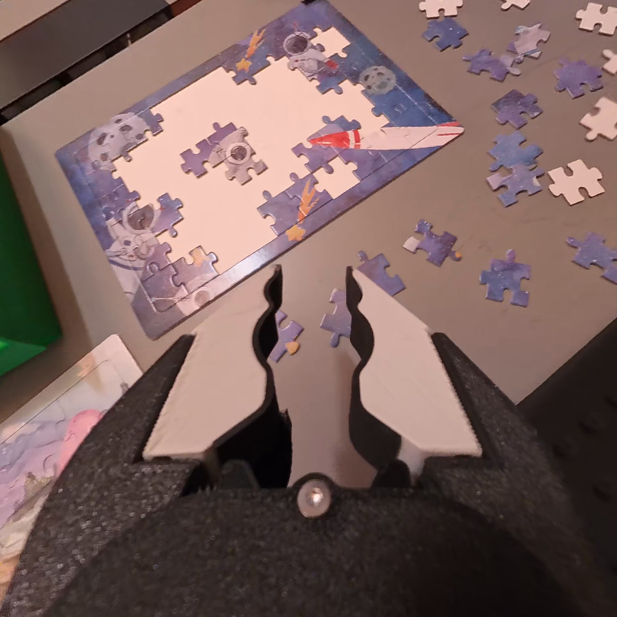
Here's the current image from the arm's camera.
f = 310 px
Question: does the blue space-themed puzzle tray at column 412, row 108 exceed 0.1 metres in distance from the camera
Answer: Yes

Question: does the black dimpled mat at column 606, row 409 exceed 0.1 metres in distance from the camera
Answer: Yes

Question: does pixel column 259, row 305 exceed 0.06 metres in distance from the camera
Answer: Yes

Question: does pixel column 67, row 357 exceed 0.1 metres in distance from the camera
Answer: Yes

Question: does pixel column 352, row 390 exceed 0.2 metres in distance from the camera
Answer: No

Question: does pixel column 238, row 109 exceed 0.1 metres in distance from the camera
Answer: Yes

